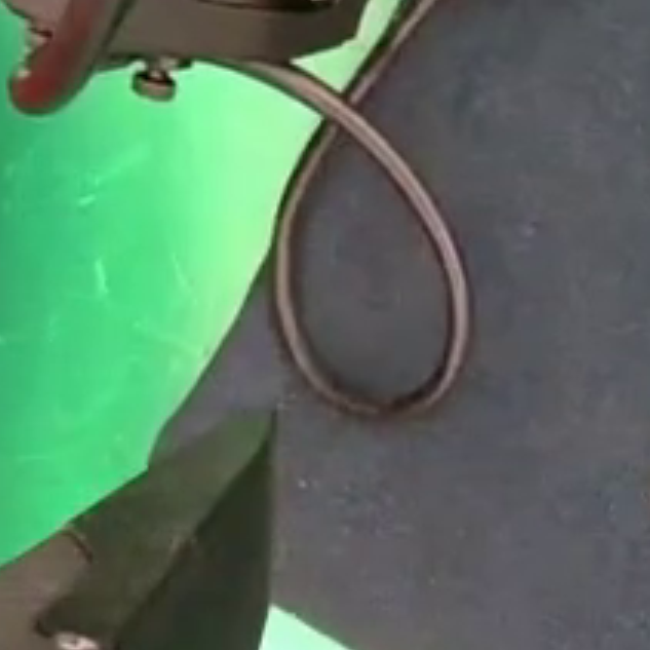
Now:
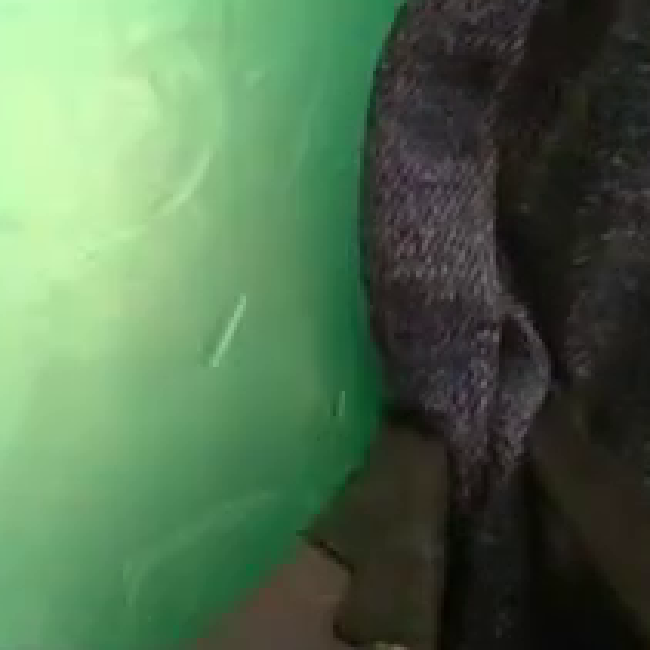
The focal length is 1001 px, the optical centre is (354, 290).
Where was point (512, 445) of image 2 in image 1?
on the gripper
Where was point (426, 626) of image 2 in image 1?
on the gripper
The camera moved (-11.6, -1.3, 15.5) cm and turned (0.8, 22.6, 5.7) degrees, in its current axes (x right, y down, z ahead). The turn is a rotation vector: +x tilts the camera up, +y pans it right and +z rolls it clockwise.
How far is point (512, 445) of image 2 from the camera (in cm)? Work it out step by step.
Same point in image 1: it moves with the camera, so can't triangulate
Depth: about 9.6 cm
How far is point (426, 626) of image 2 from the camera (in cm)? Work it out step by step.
Same point in image 1: it moves with the camera, so can't triangulate
Depth: about 6.4 cm
